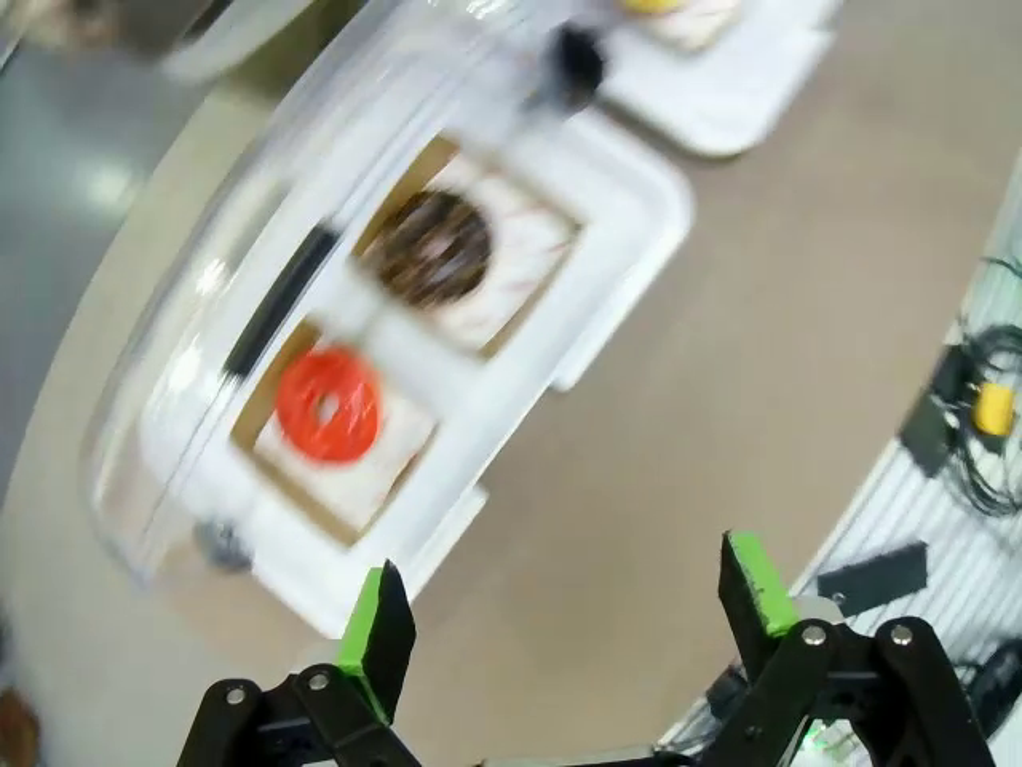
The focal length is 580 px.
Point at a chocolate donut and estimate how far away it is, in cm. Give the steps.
Position in the image: (431, 251)
Edges: (393, 292), (475, 210)
Size in pixels = √((475 - 393)² + (292 - 210)²) = 116 px
True size ≈ 8.9 cm
Depth = focal length × true size / size in pixels = 580 × 8.9 / 116 = 44.5 cm
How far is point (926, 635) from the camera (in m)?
0.081
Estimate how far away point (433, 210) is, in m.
0.429
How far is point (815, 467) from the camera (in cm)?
42.8
